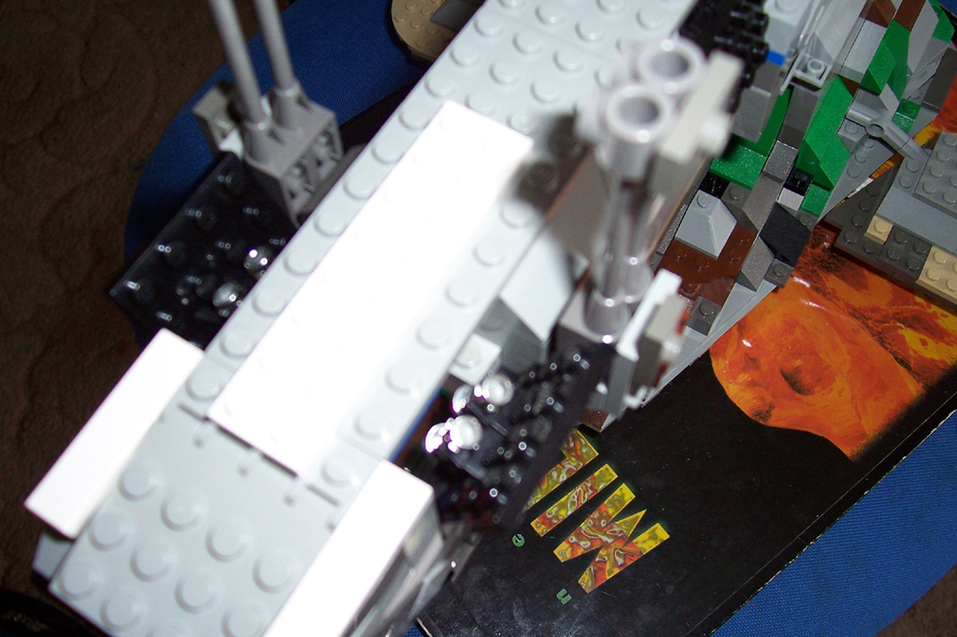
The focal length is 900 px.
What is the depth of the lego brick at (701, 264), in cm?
30.8
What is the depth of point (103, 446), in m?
0.13
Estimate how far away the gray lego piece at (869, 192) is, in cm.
35.5
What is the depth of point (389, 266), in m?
0.13
